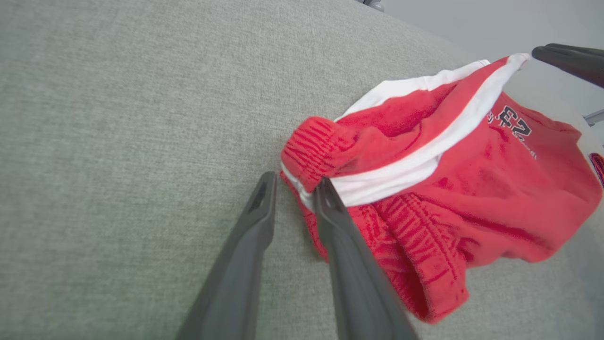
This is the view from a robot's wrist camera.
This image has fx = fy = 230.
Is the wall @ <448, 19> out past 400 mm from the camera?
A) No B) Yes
B)
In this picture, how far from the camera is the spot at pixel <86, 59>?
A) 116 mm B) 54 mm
A)
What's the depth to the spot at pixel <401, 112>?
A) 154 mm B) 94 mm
A)
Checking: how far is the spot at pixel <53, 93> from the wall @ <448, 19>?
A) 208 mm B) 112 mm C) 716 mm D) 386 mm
C)
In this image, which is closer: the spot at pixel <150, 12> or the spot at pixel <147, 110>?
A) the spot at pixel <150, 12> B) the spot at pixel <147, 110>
B)
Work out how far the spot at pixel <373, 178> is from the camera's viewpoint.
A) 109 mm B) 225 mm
A)
